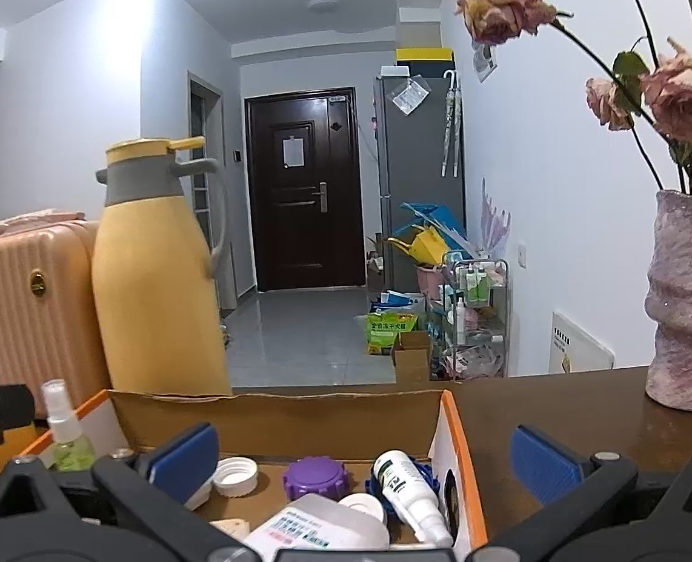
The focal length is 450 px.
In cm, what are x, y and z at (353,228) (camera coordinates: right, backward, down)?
(7.4, -453.7, -52.8)

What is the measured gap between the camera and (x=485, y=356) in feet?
6.556

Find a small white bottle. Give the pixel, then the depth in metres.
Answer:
(408, 492), 0.264 metres

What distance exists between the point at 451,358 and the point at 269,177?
3.116 m

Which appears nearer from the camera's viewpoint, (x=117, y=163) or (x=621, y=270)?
(x=117, y=163)

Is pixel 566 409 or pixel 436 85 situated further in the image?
pixel 436 85

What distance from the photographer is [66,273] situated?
0.416 metres

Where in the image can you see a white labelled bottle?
[317, 529]

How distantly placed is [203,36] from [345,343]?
9.550 feet

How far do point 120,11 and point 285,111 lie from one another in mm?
2245

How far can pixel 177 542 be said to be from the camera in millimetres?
60

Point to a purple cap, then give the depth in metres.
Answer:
(312,479), 0.326 metres

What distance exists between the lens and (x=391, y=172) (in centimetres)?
289.6

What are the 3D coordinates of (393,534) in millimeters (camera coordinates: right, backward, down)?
(30, -256, 162)

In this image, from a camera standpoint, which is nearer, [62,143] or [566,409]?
[566,409]

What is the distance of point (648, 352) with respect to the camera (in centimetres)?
81.3

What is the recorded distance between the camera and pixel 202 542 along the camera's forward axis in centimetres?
6.1

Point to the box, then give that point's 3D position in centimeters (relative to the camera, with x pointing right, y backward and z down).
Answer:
(274, 419), at (-6.3, -37.6, 12.0)

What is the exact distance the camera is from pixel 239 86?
14.358ft

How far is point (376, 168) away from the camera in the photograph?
4402 millimetres

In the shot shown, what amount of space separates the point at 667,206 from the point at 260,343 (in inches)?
119.09
